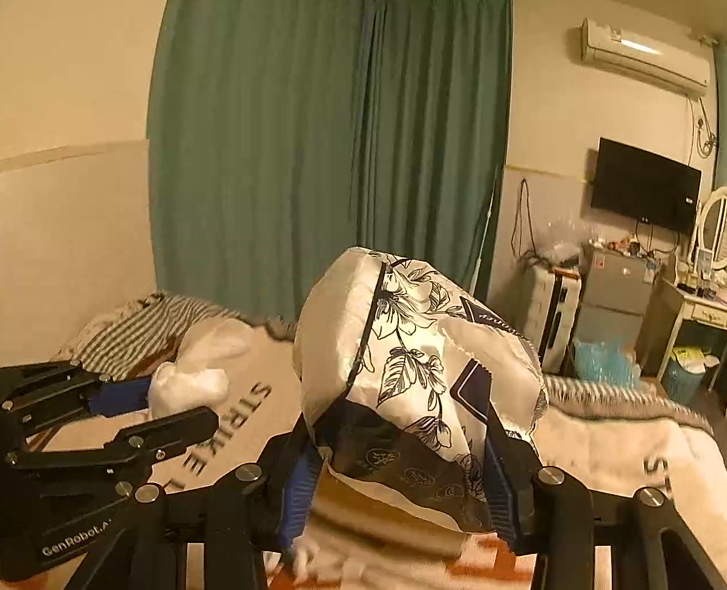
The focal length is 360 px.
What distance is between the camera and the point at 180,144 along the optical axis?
3.193ft

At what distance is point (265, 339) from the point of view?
753 mm

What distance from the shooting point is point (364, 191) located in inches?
86.88

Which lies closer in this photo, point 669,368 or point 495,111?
point 669,368

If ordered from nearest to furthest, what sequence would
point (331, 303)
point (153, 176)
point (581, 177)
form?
point (331, 303) → point (153, 176) → point (581, 177)

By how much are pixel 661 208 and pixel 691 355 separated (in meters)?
0.875

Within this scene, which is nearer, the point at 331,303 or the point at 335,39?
the point at 331,303

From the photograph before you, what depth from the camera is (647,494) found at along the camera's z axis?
0.054m

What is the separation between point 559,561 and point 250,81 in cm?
151.7

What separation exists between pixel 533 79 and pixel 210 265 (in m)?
1.977

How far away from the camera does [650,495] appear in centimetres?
5.4

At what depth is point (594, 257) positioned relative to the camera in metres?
1.466

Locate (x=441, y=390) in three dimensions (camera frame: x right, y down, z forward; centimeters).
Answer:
(2.1, 2.7, 9.4)

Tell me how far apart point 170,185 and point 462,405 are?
3.832ft

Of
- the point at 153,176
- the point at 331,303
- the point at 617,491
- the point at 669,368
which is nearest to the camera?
the point at 331,303

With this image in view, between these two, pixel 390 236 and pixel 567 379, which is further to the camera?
pixel 390 236

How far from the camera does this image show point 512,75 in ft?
5.527

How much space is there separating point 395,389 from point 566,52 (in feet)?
7.692

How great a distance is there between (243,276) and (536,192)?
1.631 meters

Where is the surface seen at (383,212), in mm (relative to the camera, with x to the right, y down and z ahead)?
(121, -537, 2270)

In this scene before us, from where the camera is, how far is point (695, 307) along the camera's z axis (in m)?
1.229

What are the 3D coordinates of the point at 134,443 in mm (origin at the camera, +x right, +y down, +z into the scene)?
(-92, 56, 110)

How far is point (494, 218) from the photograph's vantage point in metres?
1.986
